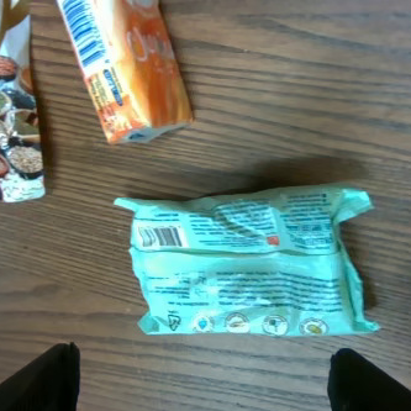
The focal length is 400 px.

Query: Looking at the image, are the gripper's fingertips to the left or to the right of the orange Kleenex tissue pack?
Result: Right.
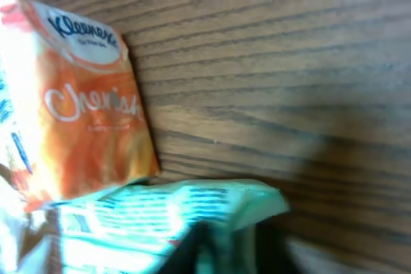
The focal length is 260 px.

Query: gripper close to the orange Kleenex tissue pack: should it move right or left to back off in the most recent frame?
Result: Right.
